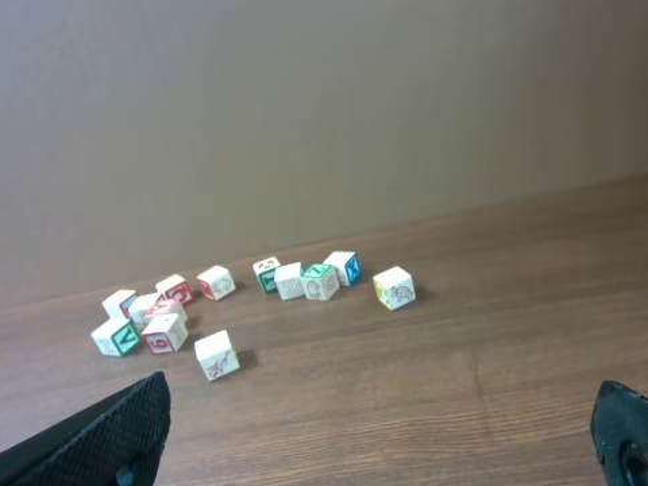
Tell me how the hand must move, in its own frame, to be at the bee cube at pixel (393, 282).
Right by 0.01 m; down by 0.15 m; forward by 0.32 m
